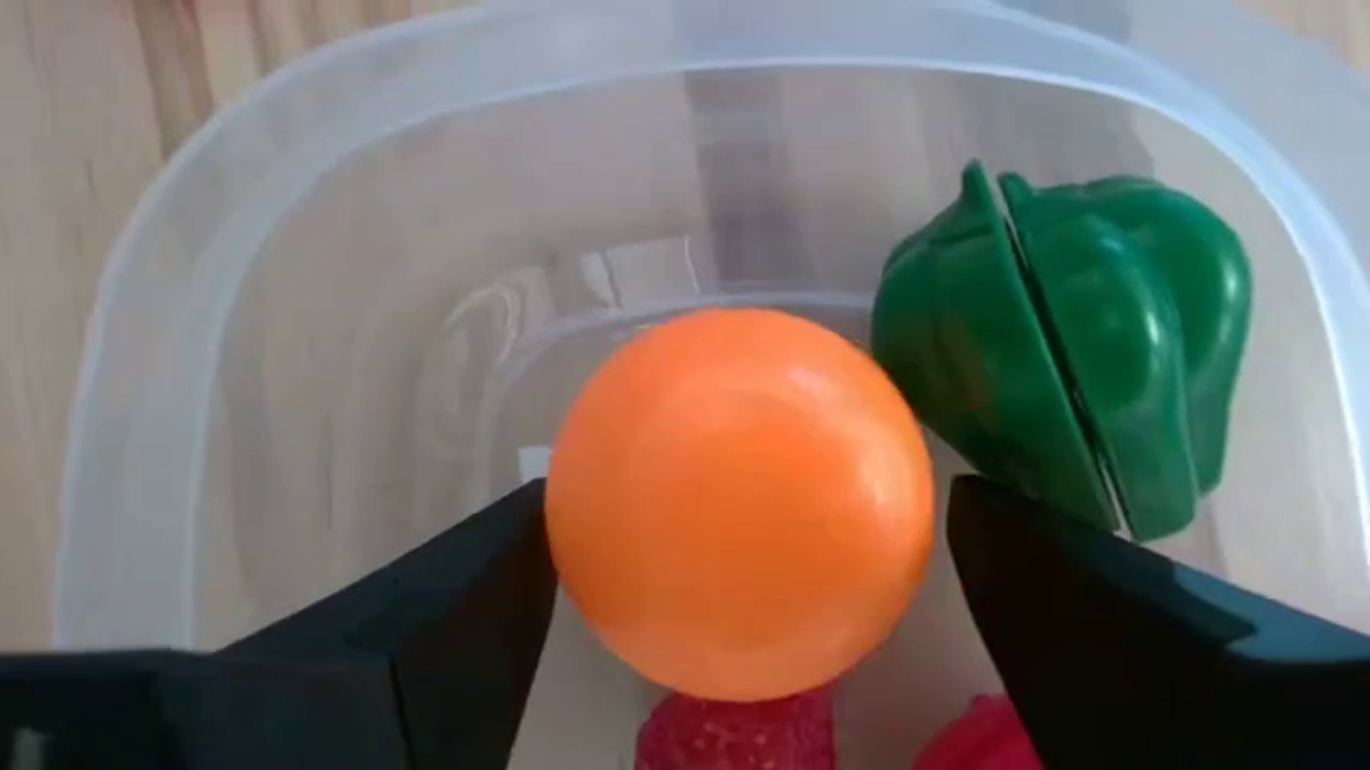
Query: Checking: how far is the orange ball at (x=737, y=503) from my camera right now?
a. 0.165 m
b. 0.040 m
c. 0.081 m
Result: c.
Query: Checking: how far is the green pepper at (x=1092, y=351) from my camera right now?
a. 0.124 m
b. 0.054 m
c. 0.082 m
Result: c.
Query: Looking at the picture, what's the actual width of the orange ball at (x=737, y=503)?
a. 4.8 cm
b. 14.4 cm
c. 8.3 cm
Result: a.
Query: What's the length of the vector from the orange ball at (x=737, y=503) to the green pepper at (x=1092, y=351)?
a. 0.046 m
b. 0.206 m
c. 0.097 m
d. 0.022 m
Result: a.
